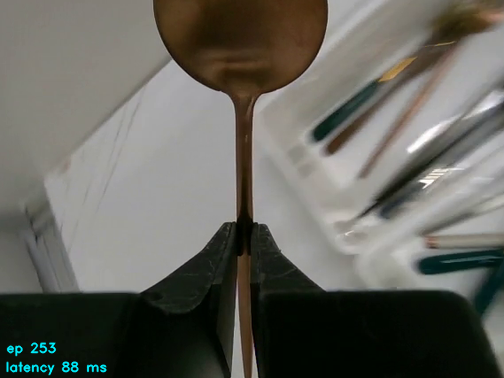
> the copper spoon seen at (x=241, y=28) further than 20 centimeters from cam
No.
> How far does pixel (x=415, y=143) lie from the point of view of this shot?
About 31.2 centimeters.
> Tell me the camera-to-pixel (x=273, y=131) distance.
About 29.0 centimeters.
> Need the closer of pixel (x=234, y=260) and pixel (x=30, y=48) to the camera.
Pixel (x=234, y=260).
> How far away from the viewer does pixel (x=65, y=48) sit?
About 36.2 centimeters.
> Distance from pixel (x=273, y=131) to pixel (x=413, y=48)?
About 15.6 centimeters.
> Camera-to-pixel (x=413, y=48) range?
About 31.6 centimeters.
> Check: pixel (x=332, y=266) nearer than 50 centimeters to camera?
Yes.
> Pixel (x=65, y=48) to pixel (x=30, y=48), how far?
About 3.1 centimeters.
